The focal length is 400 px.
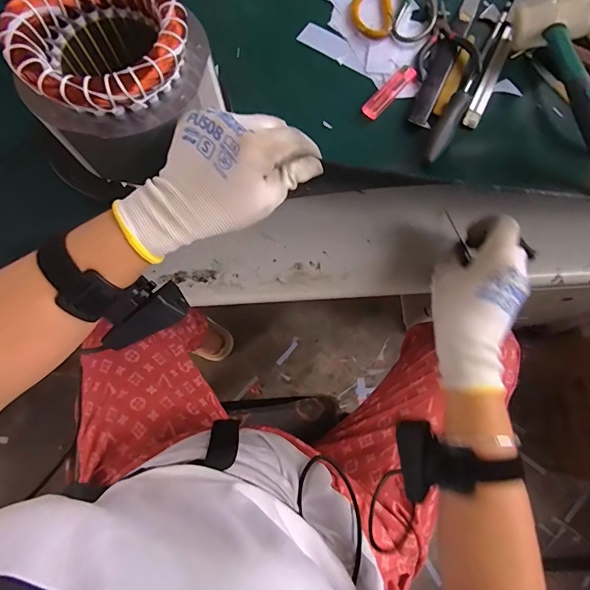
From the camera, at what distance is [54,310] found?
30.5 centimetres

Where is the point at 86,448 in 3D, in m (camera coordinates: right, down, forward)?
(-0.269, 0.200, 0.541)

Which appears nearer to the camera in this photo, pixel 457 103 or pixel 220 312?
pixel 457 103

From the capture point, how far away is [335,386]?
1.101 m

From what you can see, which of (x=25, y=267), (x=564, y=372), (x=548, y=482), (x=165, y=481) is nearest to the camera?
(x=25, y=267)

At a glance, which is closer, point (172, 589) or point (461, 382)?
point (172, 589)

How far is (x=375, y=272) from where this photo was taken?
0.401 meters

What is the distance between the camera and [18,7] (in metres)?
0.308

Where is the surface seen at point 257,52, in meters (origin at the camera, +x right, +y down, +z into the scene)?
(-0.043, -0.289, 0.477)

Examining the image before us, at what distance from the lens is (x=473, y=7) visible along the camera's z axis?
0.485 m

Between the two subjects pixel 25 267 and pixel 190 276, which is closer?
pixel 25 267

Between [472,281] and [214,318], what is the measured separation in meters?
0.910

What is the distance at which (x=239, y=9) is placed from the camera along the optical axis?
49.7 centimetres

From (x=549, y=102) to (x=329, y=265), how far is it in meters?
0.334

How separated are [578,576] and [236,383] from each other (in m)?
1.011

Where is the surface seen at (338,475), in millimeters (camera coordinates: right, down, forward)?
(51, 208, 457)

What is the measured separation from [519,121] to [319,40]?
257 millimetres

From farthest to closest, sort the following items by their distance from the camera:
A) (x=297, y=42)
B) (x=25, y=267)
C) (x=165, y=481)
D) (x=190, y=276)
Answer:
1. (x=297, y=42)
2. (x=190, y=276)
3. (x=165, y=481)
4. (x=25, y=267)

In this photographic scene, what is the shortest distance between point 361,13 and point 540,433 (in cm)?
106.4

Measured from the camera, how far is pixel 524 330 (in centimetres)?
101.3

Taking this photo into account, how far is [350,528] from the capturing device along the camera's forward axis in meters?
0.410

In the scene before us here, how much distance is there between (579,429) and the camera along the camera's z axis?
3.016 ft

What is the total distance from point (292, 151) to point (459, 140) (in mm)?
248
